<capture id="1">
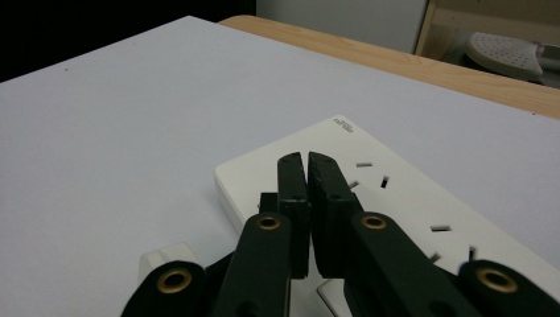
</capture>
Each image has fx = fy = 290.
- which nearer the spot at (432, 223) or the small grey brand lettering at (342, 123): The spot at (432, 223).
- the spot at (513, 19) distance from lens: 0.999 m.
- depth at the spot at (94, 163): 0.190 m.
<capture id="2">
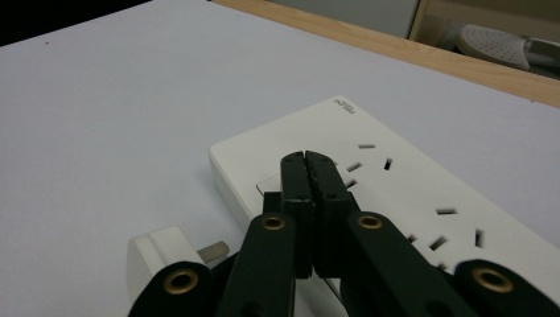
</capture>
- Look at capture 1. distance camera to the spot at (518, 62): 1.320 m.
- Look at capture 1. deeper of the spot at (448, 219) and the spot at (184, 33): The spot at (184, 33).
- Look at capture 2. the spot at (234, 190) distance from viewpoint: 0.120 m.
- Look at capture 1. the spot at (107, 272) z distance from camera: 0.133 m.
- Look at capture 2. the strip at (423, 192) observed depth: 0.117 m.
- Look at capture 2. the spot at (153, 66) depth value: 0.243 m.
